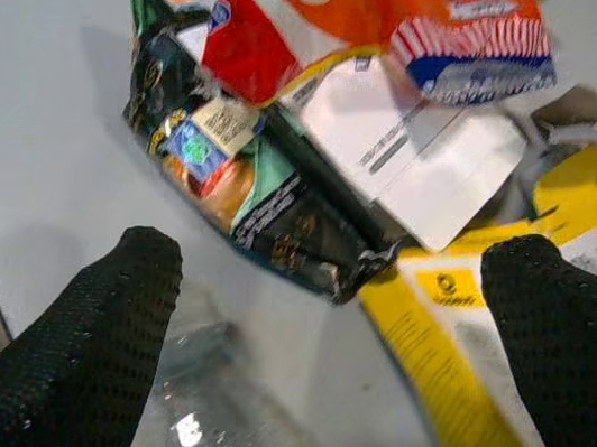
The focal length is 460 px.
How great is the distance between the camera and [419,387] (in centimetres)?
14.3

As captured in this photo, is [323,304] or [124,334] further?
[323,304]

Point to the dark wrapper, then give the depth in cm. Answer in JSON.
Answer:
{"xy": [251, 198], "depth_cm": 15.8}

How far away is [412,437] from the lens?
0.491ft

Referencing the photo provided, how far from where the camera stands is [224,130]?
0.523 ft

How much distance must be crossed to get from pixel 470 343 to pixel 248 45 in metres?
0.116

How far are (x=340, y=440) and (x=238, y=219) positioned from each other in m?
0.078

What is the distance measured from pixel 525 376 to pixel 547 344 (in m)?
0.010

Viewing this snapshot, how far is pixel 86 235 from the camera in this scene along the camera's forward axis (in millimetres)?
147

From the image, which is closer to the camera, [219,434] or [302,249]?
[219,434]

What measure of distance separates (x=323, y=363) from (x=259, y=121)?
0.286 ft

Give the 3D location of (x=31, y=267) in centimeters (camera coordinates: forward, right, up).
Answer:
(13.9, -8.1, -1.3)

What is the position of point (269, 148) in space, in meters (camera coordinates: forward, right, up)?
(0.165, -0.011, 0.027)

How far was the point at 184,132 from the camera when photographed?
15.7 centimetres

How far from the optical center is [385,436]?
0.147m

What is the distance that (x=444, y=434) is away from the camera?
134mm

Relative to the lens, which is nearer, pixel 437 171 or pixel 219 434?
pixel 219 434

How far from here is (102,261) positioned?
0.081m
